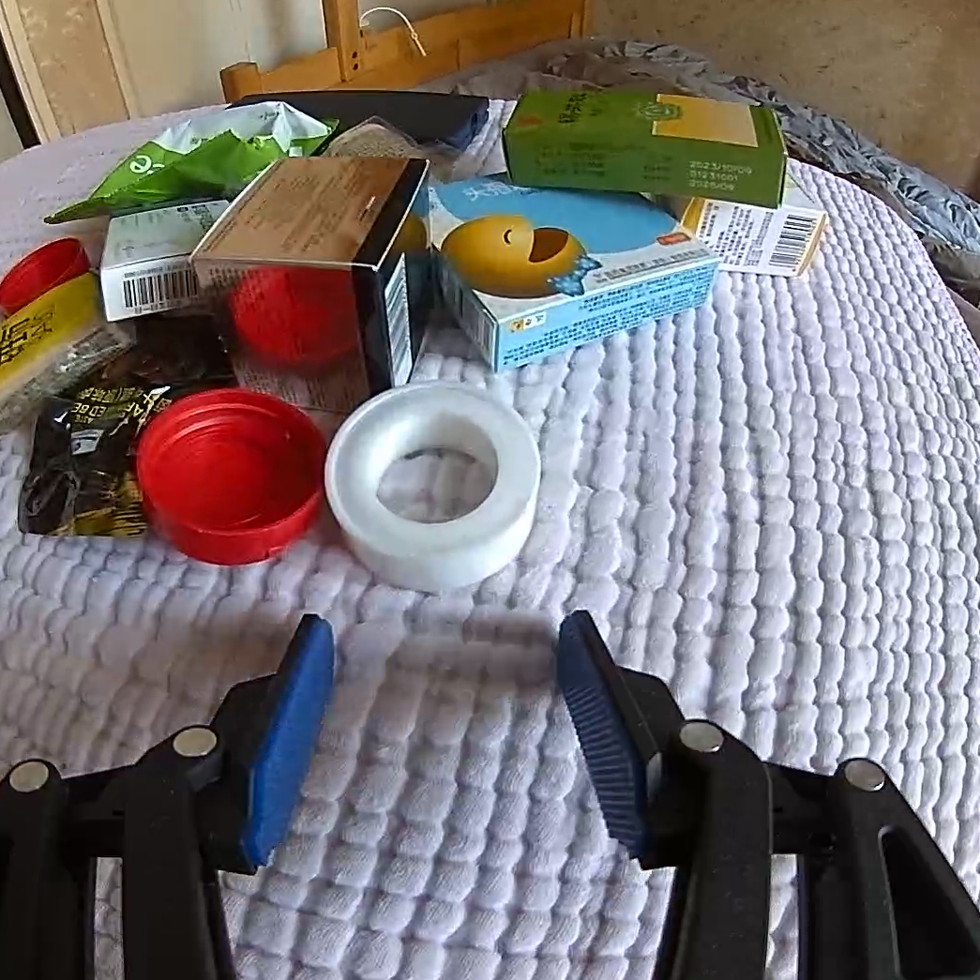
Which is at less depth: the green bag or the white tape roll?
[A] the green bag
[B] the white tape roll
-> B
Measure the straight-line distance from the green bag at pixel column 213, row 155 to the yellow pack at pixel column 62, row 333.
[A] 0.159 m
[B] 0.083 m
-> B
Any idea how wide the white tape roll is?
[A] 0.048 m
[B] 0.022 m
[C] 0.104 m
[D] 0.010 m
-> A
